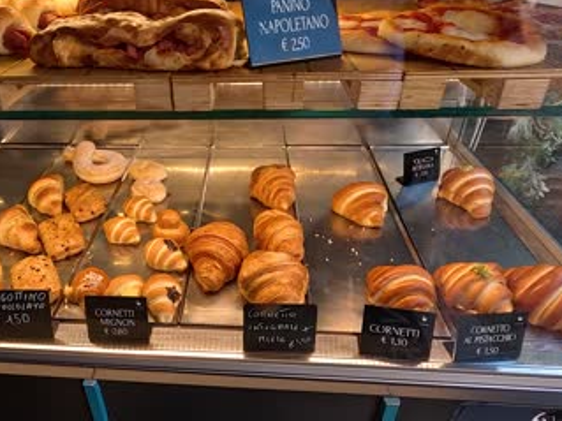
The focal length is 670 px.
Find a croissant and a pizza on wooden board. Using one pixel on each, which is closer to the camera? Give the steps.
Croissant: pixel (555, 302), depth ≈ 81.6 cm
Pizza on wooden board: pixel (465, 36), depth ≈ 73.8 cm
Compare the depths: 73.8 < 81.6
Closer: pizza on wooden board
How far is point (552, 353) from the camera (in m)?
0.804
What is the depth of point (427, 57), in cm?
73.8
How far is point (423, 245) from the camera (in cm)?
98.4
